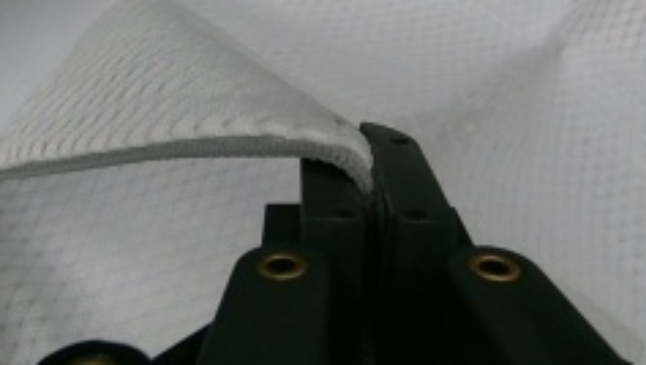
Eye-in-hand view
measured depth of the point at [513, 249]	21.5 centimetres.
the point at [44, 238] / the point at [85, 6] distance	10.4 centimetres.
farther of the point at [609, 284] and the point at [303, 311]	The point at [609, 284].
